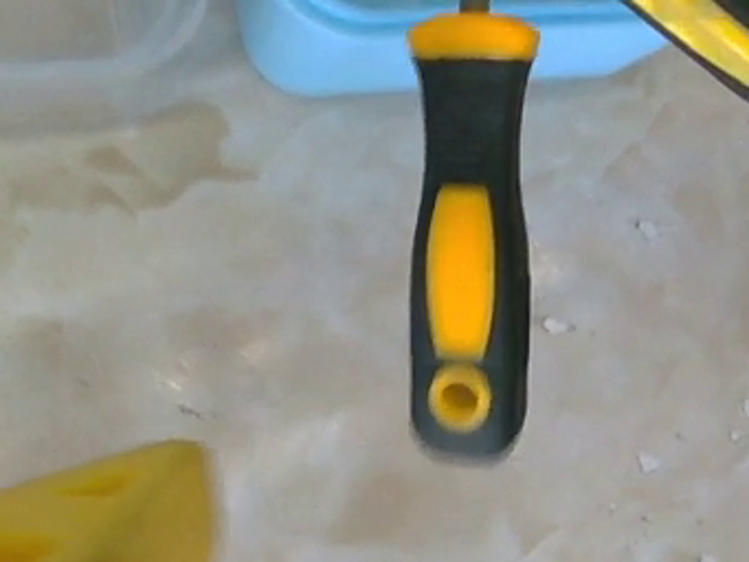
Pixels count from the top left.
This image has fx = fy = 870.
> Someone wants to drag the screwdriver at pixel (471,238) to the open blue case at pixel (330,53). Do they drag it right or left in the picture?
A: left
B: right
A: left
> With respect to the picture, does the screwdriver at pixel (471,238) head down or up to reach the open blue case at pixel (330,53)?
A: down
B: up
B: up
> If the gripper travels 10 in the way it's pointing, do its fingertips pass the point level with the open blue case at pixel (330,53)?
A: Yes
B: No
A: Yes
